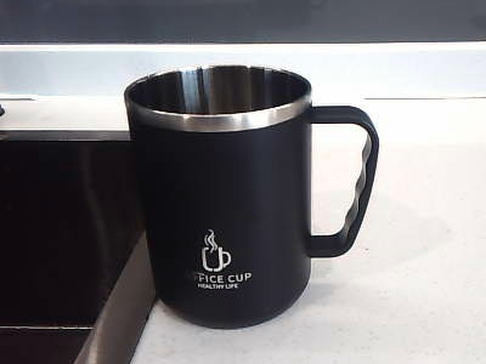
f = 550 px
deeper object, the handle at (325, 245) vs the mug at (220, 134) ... The handle
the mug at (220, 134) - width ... 0.108 metres
